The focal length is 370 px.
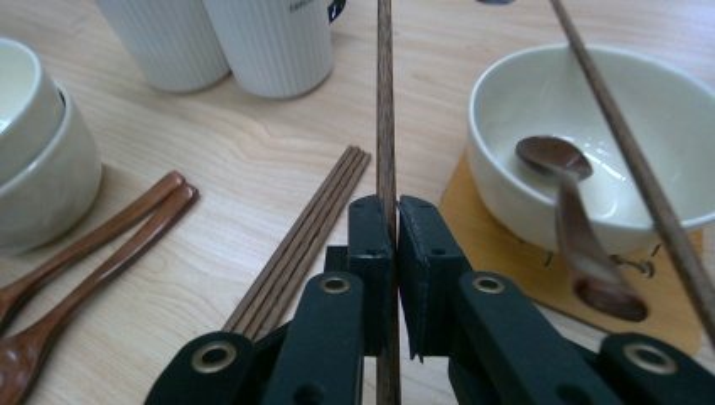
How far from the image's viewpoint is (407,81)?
0.302 metres

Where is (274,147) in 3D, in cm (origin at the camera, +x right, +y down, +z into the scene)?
(-6.1, -4.0, 27.0)

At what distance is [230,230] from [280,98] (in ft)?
0.410

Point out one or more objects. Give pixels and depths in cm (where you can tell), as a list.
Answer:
- white bowl [592, 110]
- orange mat [542, 279]: 19.6 cm
- spoon [564, 193]: 14.4 cm

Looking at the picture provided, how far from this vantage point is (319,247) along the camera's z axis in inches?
8.62

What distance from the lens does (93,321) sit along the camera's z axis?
8.05 inches

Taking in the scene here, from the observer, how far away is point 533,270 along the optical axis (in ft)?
0.654

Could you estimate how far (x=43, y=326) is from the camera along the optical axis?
0.195 meters

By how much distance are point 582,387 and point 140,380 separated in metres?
0.207

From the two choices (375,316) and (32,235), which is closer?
(375,316)

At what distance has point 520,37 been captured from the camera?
326mm

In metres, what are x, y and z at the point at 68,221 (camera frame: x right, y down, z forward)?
(-0.181, 0.012, 0.228)

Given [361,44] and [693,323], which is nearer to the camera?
[693,323]

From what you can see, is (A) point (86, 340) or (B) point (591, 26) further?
(B) point (591, 26)

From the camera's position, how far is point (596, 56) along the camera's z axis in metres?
0.203

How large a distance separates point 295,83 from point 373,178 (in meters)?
0.103

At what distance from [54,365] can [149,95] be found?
219 mm

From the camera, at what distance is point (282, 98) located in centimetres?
30.1
